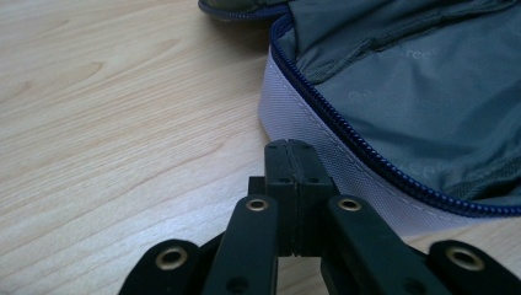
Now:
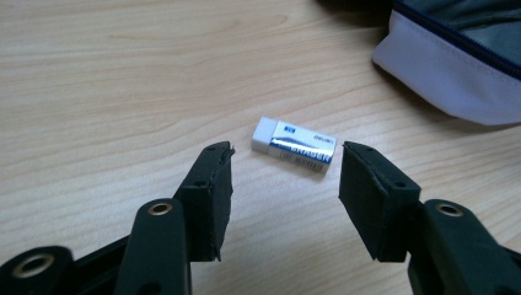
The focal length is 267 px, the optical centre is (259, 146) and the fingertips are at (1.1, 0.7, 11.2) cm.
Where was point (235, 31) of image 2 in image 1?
[18, 100]
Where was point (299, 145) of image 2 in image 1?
out of view
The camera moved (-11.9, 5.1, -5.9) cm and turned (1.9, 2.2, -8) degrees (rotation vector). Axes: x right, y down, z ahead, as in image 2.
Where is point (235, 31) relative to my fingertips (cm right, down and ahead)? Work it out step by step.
Same point in image 1: (18, 100)
Lens distortion: small
Corrected for the turn = (18, 100) rotated by (-1.9, -2.2, 8) degrees = (9, 73)
Parallax in x = 9 − 235 = -226 px
Pixels from centre = 9 − 259 = -250 px
Depth = (focal length × move right − pixels from centre × move ahead) / parallax = (267 × (-11.9) − (-250) × (-5.9)) / (-226) = (-3177.3 − 1475) / (-226) = -4652.3 / (-226) = 20.6 cm
Right of the camera = (x − centre x) × depth / focal length = (235 − 259) × 20.6 / 267 = -1.9 cm
Down from the camera = (y − centre y) × depth / focal length = (31 − 146) × 20.6 / 267 = -8.9 cm
Offset = (right, down, depth) − fingertips = (-1.9, -8.9, 20.6) − (1.1, 0.7, 11.2) = (-3.0, -9.6, 9.4) cm
Would closing now pinch that exact spot? no
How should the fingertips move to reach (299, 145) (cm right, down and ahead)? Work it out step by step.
Same point in image 1: out of view, so can't triangulate
Estimated depth ≈ 13.8 cm
Right of the camera = (x − centre x) × depth / focal length = (299 − 259) × 13.8 / 267 = 2.1 cm
Down from the camera = (y − centre y) × depth / focal length = (145 − 146) × 13.8 / 267 = -0.1 cm
Offset = (right, down, depth) − fingertips = (2.1, -0.1, 13.8) − (1.1, 0.7, 11.2) = (1.0, -0.8, 2.6) cm
Would closing now pinch that exact spot? no
